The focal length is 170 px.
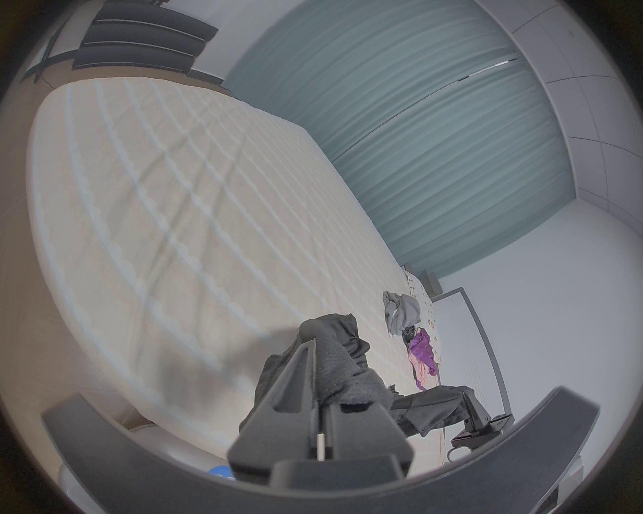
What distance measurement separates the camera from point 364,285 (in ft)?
2.036

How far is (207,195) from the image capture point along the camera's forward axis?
260mm

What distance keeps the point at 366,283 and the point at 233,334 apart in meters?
0.524

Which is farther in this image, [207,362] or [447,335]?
[447,335]

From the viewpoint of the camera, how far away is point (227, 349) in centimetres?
18.7

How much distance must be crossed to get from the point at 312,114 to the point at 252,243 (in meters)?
1.631

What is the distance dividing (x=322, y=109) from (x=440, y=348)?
2.204 m

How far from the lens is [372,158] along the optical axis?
1385 mm

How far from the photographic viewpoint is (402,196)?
1.473m

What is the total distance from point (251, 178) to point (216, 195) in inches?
5.06

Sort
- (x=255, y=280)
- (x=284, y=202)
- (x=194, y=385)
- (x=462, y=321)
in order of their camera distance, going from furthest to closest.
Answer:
(x=462, y=321), (x=284, y=202), (x=255, y=280), (x=194, y=385)

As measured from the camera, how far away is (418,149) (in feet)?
4.030

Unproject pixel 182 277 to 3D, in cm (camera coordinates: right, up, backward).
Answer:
(-17.3, -2.6, -18.2)

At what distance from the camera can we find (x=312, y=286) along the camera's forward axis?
38.3 cm

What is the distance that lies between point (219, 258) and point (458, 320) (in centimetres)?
171.5

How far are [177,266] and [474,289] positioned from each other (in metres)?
2.027

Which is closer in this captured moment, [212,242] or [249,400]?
[249,400]

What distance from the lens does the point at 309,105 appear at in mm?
1279

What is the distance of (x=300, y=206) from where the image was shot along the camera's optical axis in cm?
50.3

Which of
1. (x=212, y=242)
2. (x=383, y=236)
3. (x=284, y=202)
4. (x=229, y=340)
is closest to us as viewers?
(x=229, y=340)

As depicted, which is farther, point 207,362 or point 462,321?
point 462,321

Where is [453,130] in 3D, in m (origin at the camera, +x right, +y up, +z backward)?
(1.140, 1.088, -1.041)

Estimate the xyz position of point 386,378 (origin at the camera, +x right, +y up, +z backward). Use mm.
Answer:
(204, -377, -451)
